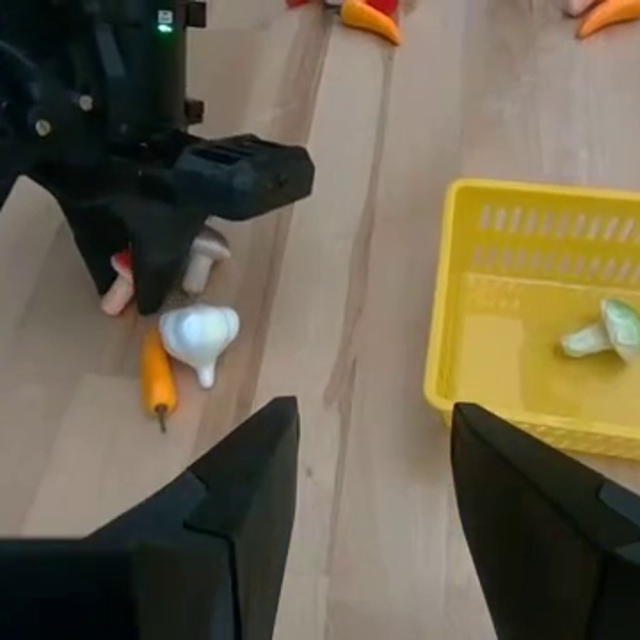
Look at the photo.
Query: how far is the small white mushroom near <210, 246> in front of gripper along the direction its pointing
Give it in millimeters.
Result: It's 201 mm.
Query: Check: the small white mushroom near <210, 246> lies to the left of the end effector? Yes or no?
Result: yes
